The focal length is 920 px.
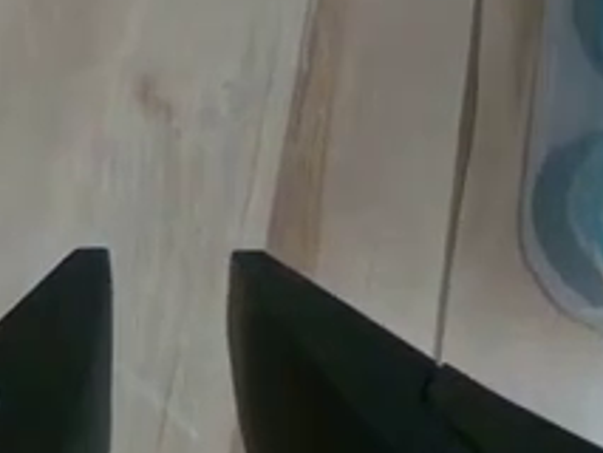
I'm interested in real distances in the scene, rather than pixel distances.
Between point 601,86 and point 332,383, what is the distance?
6.68 inches

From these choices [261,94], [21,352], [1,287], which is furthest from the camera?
[261,94]

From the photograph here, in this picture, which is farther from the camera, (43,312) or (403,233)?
(403,233)

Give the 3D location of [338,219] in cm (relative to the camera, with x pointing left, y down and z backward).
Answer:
(-0.8, -0.2, -22.3)

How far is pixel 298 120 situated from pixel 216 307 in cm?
4.9

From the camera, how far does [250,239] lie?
214 mm

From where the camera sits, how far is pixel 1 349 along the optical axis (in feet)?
0.244

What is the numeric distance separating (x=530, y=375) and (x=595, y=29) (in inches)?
3.29

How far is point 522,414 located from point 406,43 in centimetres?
17.3

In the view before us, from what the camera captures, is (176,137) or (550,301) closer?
(176,137)

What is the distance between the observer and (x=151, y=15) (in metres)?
0.214

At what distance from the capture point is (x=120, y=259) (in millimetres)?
203

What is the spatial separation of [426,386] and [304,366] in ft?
0.039

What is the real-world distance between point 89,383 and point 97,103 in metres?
0.143

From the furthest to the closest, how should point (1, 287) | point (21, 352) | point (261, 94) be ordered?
1. point (261, 94)
2. point (1, 287)
3. point (21, 352)

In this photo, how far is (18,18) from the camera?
202 mm

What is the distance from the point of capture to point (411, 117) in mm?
235

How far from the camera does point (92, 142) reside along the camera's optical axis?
0.670 feet

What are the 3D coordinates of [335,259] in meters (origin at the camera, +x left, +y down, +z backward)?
(-0.007, 0.007, -0.221)

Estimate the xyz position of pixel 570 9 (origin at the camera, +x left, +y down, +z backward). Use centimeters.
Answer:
(-6.7, -5.6, -25.1)

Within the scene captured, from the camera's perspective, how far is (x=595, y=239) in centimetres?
22.0

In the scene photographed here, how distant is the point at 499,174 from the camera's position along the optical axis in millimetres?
241

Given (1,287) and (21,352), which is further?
(1,287)
